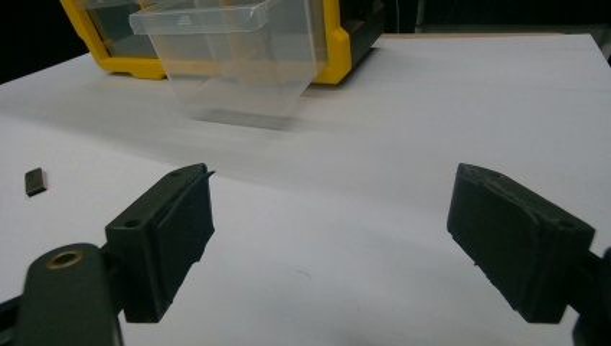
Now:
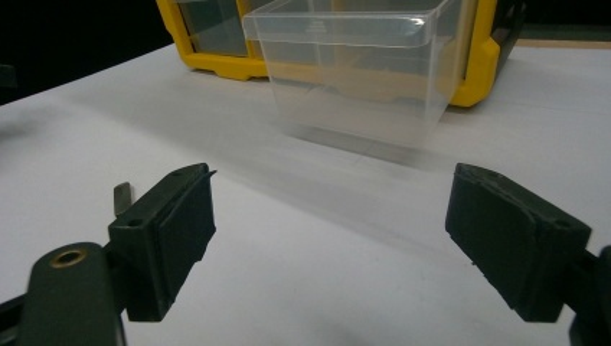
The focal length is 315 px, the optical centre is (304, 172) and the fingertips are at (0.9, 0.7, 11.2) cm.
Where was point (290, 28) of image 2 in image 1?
[166, 22]
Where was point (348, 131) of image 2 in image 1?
[233, 107]
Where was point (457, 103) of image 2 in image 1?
[326, 81]
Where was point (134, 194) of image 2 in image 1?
[47, 179]
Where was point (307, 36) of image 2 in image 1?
[179, 28]
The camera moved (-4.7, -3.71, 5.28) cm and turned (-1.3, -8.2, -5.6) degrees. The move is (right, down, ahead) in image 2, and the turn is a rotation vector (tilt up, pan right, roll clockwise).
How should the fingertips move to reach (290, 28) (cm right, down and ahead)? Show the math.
In image 1: (166, 22)
Lens distortion: small
Corrected for the turn = (166, 22) rotated by (1.3, 8.2, 5.6) degrees = (230, 10)
Shift in x = 230 − 290 = -60 px
Pixels from centre = 230 − 304 = -74 px
Depth = (focal length × move right − pixels from centre × move ahead) / shift = (315 × (-4.7) − (-74) × 5.28) / (-60) = (-1480.5 − (-390.72)) / (-60) = -1089.78 / (-60) = 18.2 cm
Right of the camera = (x − centre x) × depth / focal length = (290 − 304) × 18.2 / 315 = -0.8 cm
Down from the camera = (y − centre y) × depth / focal length = (28 − 172) × 18.2 / 315 = -8.3 cm
From the fingertips = (right, down, depth) − fingertips = (-0.8, -8.3, 18.2) − (0.9, 0.7, 11.2) = (-1.7, -9.0, 7.0) cm
Between the fingers? no
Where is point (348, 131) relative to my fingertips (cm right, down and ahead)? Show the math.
In image 1: (233, 107)
Lens distortion: small
Corrected for the turn = (233, 107) rotated by (1.3, 8.2, 5.6) degrees = (286, 97)
Shift in x = 286 − 348 = -62 px
Pixels from centre = 286 − 304 = -18 px
Depth = (focal length × move right − pixels from centre × move ahead) / shift = (315 × (-4.7) − (-18) × 5.28) / (-62) = (-1480.5 − (-95.04)) / (-62) = -1385.46 / (-62) = 22.3 cm
Right of the camera = (x − centre x) × depth / focal length = (348 − 304) × 22.3 / 315 = 3.1 cm
Down from the camera = (y − centre y) × depth / focal length = (131 − 172) × 22.3 / 315 = -2.9 cm
From the fingertips = (right, down, depth) − fingertips = (3.1, -2.9, 22.3) − (0.9, 0.7, 11.2) = (2.2, -3.6, 11.1) cm
Between the fingers? no
